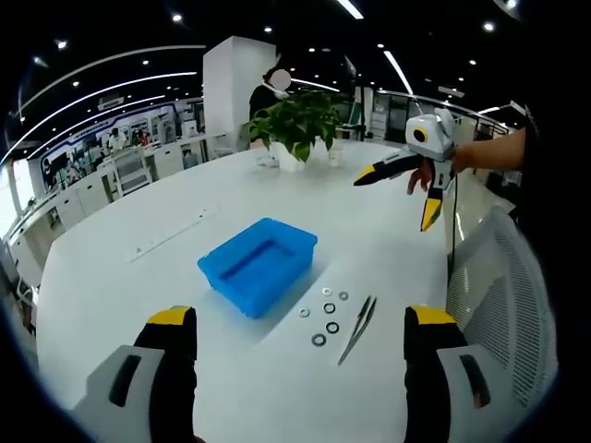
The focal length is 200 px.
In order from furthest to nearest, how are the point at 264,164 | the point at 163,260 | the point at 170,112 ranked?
the point at 170,112
the point at 264,164
the point at 163,260

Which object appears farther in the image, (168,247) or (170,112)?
(170,112)

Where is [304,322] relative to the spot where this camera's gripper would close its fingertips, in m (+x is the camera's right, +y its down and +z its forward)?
(0.002, 0.078, 0.127)

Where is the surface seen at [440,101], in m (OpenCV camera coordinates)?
(4.163, -3.570, 3.780)

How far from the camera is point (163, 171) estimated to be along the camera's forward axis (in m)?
2.047

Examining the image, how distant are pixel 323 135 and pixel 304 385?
2.359 ft

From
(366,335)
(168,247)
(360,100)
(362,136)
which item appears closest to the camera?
(366,335)

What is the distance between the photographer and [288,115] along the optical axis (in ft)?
2.125

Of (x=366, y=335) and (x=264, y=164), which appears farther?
(x=264, y=164)

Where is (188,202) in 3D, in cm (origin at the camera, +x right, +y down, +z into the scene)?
(-36.3, -6.6, 56.2)

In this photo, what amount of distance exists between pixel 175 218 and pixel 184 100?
537.1 centimetres

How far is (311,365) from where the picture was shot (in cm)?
18.7

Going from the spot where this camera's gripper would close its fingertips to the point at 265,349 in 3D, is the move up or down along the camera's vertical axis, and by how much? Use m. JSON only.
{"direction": "down", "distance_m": 0.101}

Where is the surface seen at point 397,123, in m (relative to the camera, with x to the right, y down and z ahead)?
(3.153, -3.219, 5.145)

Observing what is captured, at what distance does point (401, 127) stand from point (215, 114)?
212.83 inches

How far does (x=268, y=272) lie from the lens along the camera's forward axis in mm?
320

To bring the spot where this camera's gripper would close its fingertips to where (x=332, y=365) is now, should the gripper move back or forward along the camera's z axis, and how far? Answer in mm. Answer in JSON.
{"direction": "forward", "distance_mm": 71}

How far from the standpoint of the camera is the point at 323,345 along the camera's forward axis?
0.211 meters

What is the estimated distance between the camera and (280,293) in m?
0.278

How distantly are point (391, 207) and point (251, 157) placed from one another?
2.702 feet

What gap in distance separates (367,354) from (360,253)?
20.5cm

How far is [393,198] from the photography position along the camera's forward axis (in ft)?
1.921

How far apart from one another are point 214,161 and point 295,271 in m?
0.976

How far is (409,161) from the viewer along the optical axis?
0.928ft

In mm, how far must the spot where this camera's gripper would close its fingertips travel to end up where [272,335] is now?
146

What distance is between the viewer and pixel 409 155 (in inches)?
11.03

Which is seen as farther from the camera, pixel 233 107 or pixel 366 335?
pixel 233 107
